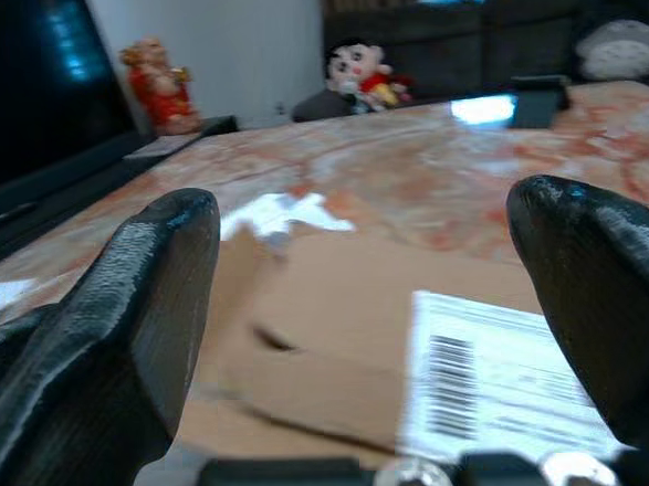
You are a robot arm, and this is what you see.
**Question:** the depth at the white barcode label seen at (490, 373)?
a: 12 centimeters
b: 20 centimeters
**Answer:** b

**Question:** How far apart are the surface at (435, 440) and the white barcode label seen at (490, 373) in real space, point to point? Answer in centimeters.
**Answer:** 5 centimeters

**Question:** Determine whether the surface at (504, 441) is located at a distance greater than 7.2 centimeters from the camera.
a: No
b: Yes
**Answer:** b

**Question:** what is distance between the surface at (561, 243) and the surface at (481, 418)
a: 35 centimeters
b: 21 centimeters
c: 13 centimeters
**Answer:** c

**Question:** Give me the range from the camera to the surface at (307, 282).
a: 45 centimeters
b: 148 centimeters
c: 82 centimeters
d: 25 centimeters
**Answer:** d

**Question:** Which has the larger distance to the camera, the surface at (561, 243) or the surface at (428, 404)?
a: the surface at (561, 243)
b: the surface at (428, 404)
**Answer:** b

**Question:** Tell which is farther away: the surface at (435, 440) or the surface at (463, 296).
a: the surface at (435, 440)
b: the surface at (463, 296)
**Answer:** b

